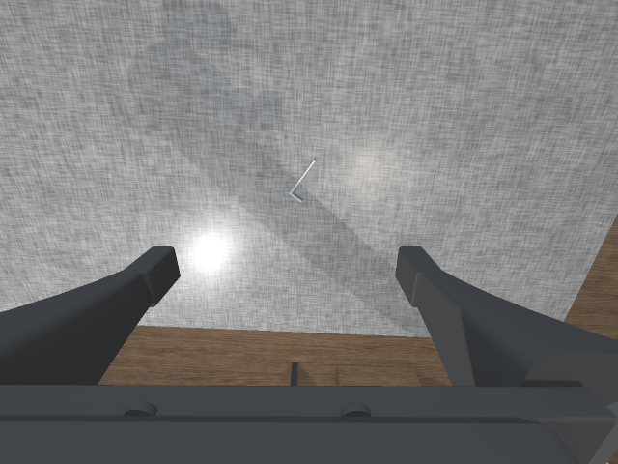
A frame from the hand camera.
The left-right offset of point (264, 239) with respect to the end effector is 64 mm left.
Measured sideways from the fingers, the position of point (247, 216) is 87 mm left.
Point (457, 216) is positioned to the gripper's right.
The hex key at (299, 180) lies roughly 286 mm from the fingertips.
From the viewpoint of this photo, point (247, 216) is 407 mm away.
